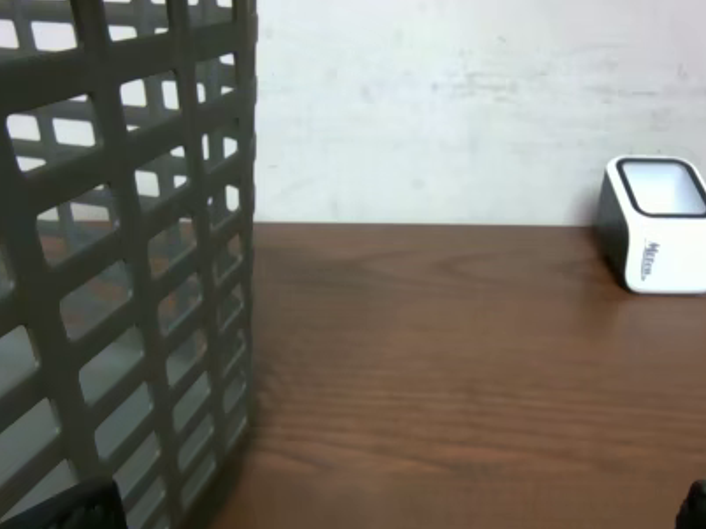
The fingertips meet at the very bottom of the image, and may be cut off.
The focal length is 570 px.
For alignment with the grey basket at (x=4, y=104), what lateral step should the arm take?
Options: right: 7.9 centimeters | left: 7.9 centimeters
left: 7.9 centimeters

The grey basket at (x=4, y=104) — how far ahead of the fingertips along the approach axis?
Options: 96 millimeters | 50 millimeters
50 millimeters

